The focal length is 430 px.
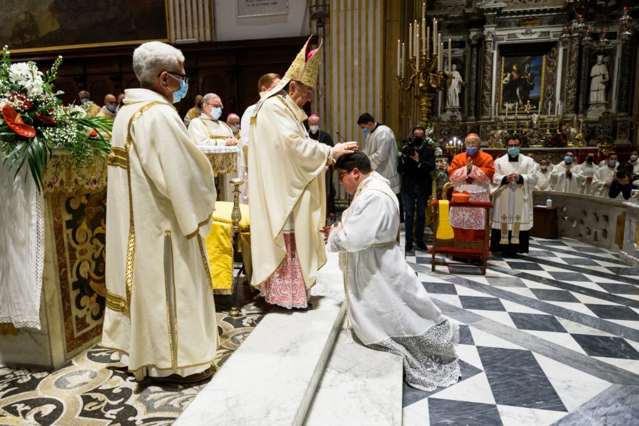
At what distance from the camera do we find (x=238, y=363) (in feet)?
8.07

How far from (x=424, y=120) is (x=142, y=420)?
5.43 m

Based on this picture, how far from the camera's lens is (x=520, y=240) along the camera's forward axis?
635 centimetres

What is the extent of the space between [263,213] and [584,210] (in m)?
6.56

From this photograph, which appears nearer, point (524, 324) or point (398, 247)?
point (398, 247)

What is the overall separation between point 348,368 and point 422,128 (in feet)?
14.3

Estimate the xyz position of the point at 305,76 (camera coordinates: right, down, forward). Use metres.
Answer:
(-0.10, -0.99, 3.09)

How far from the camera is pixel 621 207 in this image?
6473 mm

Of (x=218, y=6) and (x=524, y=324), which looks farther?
(x=218, y=6)

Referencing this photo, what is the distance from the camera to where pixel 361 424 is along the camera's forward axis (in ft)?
7.42

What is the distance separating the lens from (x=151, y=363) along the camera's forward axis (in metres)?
2.18

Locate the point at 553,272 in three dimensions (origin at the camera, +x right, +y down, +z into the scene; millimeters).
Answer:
(3083, 776, 5598)

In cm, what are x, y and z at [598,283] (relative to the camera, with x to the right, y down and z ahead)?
(339, 85, 517)

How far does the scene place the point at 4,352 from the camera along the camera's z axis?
8.18 ft

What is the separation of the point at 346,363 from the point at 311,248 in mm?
871

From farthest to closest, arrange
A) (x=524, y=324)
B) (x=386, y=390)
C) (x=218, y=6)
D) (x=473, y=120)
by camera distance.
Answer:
1. (x=473, y=120)
2. (x=218, y=6)
3. (x=524, y=324)
4. (x=386, y=390)

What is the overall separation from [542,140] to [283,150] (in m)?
11.6

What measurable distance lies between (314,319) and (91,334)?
1.47 meters

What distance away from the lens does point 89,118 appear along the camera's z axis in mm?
2520

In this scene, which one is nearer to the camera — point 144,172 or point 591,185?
point 144,172

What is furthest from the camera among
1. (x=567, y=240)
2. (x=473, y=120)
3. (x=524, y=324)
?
(x=473, y=120)

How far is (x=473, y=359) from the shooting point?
10.8 ft

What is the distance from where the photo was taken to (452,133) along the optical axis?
13.1 m
